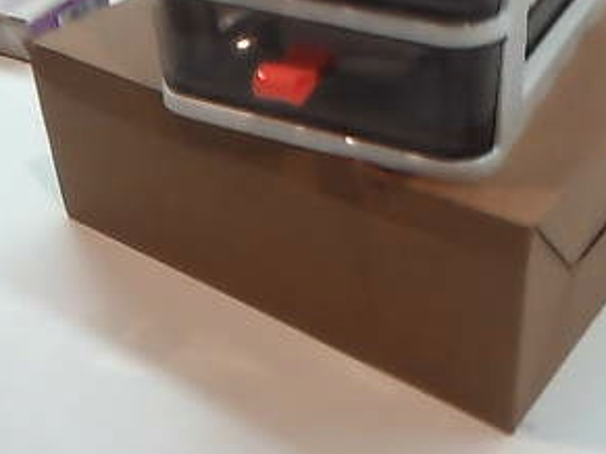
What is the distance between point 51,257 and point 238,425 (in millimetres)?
135

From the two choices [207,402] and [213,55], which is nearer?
[213,55]

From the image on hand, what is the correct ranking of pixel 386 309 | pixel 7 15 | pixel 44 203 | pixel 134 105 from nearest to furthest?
pixel 386 309, pixel 134 105, pixel 44 203, pixel 7 15

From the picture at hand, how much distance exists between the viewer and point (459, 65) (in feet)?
0.920

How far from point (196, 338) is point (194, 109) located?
0.097 metres

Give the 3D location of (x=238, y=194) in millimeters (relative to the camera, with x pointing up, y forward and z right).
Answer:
(12, 365, -25)

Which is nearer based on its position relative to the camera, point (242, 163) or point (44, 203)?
point (242, 163)

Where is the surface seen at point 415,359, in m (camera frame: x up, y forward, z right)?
(-0.048, 0.346, 0.041)

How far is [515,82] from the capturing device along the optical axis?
0.298m

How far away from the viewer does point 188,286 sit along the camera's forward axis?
16.16 inches

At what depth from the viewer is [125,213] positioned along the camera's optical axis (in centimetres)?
42.5

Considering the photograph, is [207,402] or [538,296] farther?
[207,402]

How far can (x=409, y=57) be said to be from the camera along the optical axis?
0.289 meters

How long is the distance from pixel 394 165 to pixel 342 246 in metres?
0.047

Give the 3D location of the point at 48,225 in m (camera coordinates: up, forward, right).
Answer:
(0.001, 0.452, -0.116)

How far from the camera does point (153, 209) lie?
0.411 meters

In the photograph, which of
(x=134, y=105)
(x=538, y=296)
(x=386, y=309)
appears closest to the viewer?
(x=538, y=296)

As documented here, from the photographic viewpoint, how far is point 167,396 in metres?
0.362

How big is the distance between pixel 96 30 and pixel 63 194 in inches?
3.31

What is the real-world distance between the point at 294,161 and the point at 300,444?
0.323 feet

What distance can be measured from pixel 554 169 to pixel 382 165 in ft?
0.186

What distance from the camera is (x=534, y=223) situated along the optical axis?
0.925 ft

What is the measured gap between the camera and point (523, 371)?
0.319 m
